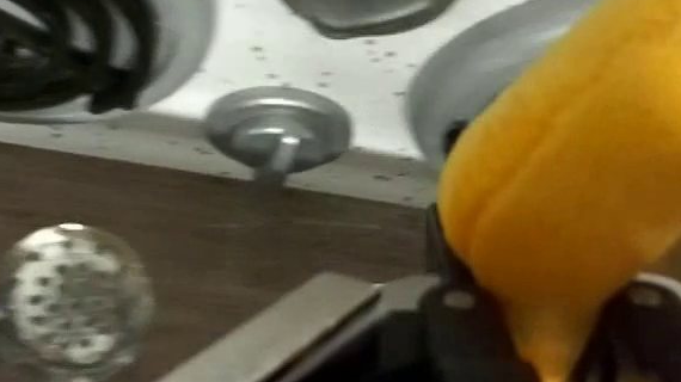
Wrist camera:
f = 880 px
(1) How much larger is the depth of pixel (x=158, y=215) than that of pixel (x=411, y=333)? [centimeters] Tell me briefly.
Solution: Depth difference is 22 cm.
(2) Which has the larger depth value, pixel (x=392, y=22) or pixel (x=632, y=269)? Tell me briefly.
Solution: Pixel (x=392, y=22).
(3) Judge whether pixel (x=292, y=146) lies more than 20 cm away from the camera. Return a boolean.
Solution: True
